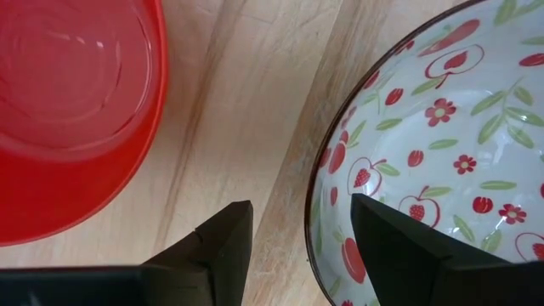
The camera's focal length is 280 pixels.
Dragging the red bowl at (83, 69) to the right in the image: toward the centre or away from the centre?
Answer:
toward the centre
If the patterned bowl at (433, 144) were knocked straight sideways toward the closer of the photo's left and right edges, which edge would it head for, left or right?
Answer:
right
